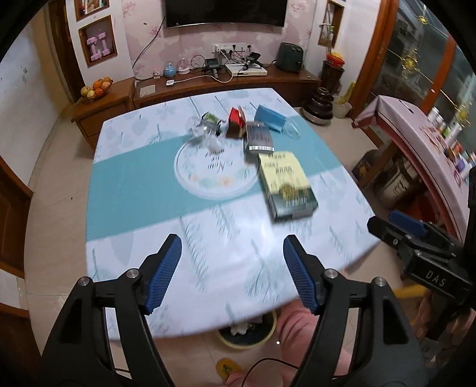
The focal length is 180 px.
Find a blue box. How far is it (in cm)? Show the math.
Position in the image: (269, 118)
Opposite edges: (255, 111), (284, 126)
Apparent size = sqrt((284 - 255)**2 + (126 - 111)**2) = 33 px
Actual size ~ 8.8 cm
Distance from the camera = focal length * actual size / apparent size = 180 * 8.8 / 33 = 48.0 cm
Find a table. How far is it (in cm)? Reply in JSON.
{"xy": [208, 262], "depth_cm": 29.9}
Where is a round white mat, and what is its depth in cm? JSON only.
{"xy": [214, 176], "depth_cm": 39.8}
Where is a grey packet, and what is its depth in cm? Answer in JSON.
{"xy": [259, 138], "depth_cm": 42.6}
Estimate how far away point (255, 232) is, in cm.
33.4
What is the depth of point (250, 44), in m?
1.404
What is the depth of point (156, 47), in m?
1.120
